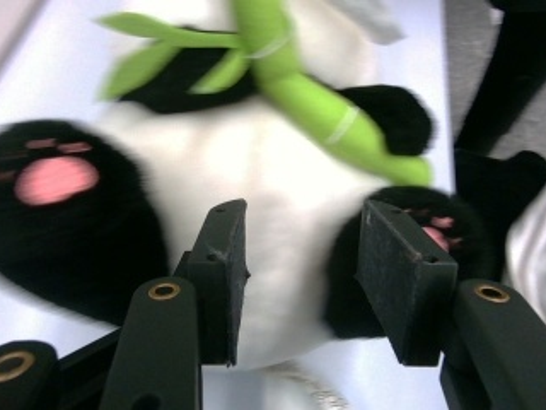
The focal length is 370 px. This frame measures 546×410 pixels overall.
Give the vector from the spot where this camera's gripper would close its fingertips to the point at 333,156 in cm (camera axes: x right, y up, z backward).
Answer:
(1.4, 2.6, -2.6)

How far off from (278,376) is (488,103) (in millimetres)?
409

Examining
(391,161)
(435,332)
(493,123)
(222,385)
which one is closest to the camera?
(435,332)

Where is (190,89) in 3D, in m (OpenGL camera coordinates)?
(-0.032, 0.044, -0.142)

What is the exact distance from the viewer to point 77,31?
0.276m

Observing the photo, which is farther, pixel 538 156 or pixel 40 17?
pixel 538 156

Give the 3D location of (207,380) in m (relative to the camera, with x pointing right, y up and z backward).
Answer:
(-0.035, -0.092, -0.193)

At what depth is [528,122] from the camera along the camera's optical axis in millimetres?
1101

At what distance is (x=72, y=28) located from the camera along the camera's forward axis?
278 mm

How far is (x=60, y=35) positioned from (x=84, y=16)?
0.078 ft

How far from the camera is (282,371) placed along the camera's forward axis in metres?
0.196

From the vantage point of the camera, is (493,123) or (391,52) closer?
(391,52)

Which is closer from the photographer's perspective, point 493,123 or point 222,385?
point 222,385

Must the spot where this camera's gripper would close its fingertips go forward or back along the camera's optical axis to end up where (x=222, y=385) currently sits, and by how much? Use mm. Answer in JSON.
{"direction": "forward", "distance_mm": 79}

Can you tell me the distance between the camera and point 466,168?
39.2cm

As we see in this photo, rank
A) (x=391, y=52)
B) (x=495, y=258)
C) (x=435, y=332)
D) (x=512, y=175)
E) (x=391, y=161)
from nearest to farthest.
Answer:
(x=435, y=332)
(x=391, y=161)
(x=391, y=52)
(x=495, y=258)
(x=512, y=175)

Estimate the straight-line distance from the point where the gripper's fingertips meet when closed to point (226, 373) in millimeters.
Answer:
120

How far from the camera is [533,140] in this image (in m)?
1.077

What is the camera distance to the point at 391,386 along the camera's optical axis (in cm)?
19.6

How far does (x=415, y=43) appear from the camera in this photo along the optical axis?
0.929 ft

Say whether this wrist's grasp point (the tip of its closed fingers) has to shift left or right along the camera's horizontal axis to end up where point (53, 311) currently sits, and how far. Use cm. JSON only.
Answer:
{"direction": "left", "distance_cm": 13.1}

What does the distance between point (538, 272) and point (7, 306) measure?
1.153 ft

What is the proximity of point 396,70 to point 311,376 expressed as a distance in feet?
0.712

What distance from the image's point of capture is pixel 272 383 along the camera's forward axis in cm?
19.4

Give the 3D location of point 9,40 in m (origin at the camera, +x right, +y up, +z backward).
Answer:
(-0.189, 0.118, -0.263)

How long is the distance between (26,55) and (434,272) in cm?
31.4

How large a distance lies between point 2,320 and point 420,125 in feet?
0.758
